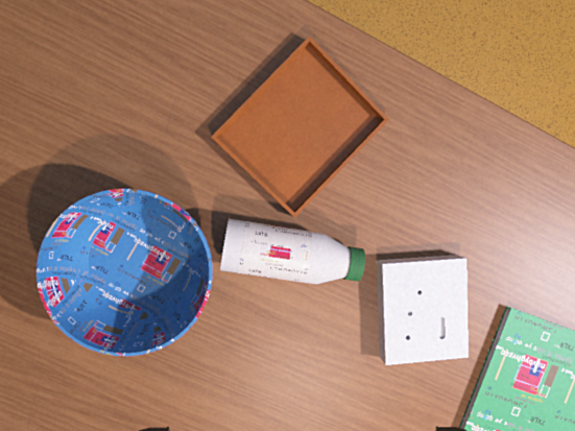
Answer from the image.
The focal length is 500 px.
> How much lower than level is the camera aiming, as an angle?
83°
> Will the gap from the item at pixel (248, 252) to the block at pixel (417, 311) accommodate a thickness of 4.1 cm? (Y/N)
N
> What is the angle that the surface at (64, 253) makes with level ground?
65°
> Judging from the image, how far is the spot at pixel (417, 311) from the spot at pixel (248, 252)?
16.9 cm
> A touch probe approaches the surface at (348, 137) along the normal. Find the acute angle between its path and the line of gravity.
0°
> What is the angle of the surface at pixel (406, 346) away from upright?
90°
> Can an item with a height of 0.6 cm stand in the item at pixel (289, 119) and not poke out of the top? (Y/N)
Y
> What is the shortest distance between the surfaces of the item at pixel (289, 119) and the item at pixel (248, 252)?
1.0 cm
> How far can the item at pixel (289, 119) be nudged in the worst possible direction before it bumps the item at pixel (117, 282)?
6.3 cm
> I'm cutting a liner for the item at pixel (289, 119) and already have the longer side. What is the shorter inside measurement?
9.5 cm
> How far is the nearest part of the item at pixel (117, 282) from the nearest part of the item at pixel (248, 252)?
0.8 cm
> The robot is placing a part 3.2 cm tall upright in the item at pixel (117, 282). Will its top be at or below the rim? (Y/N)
Y
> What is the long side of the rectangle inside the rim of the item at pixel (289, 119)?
11.7 cm
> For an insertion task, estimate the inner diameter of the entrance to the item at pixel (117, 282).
12.7 cm
